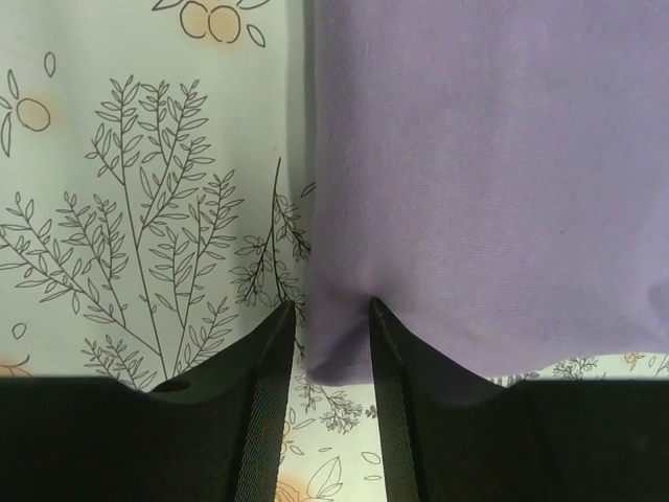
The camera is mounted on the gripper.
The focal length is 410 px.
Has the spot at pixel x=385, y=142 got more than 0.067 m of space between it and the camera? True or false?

true

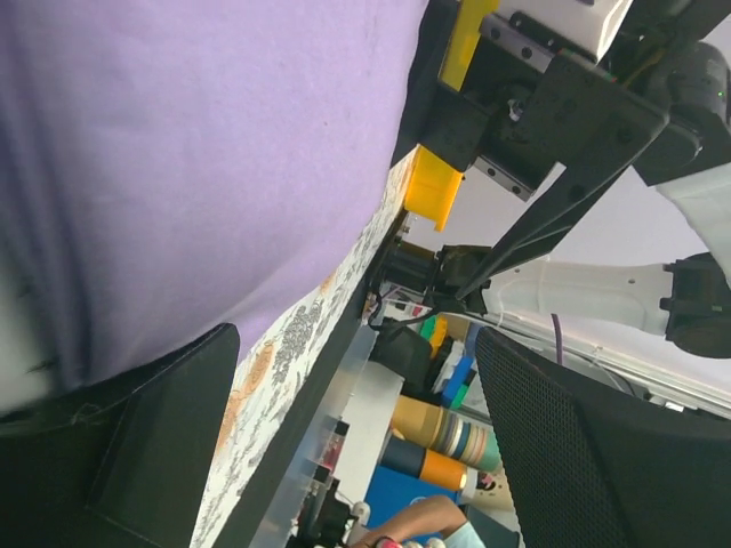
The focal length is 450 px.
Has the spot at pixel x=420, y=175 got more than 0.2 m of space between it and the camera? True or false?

true

